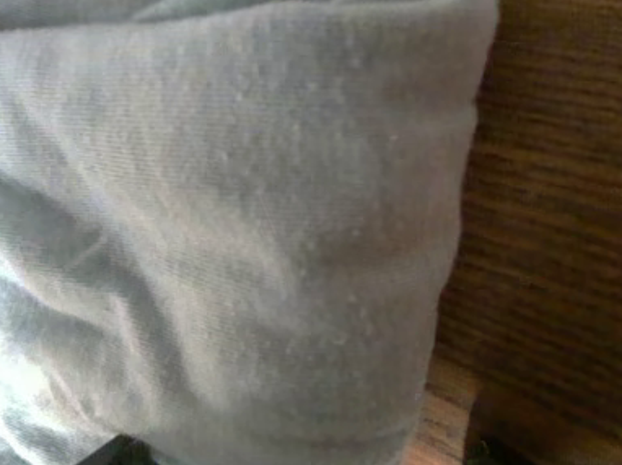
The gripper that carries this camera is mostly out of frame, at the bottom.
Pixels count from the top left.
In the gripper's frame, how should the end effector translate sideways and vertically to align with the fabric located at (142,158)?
2.7 centimetres left; 5.2 centimetres up
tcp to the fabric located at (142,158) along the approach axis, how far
1.4 centimetres
